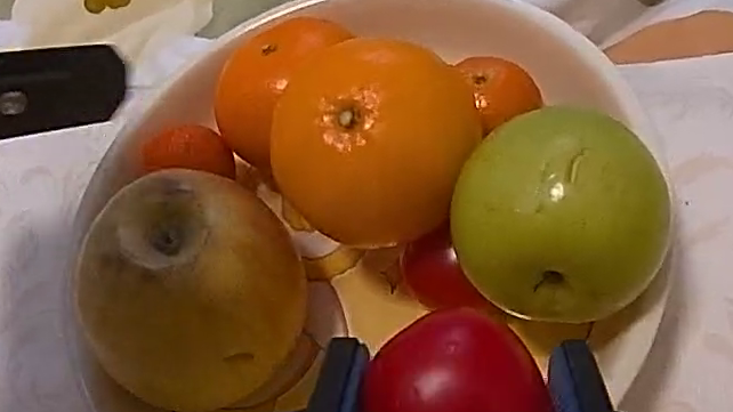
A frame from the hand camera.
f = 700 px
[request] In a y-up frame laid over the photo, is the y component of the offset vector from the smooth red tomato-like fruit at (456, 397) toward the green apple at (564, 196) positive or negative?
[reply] positive
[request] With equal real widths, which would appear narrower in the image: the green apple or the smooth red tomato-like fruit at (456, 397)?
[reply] the green apple
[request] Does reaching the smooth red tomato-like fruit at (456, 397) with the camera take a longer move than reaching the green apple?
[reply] no
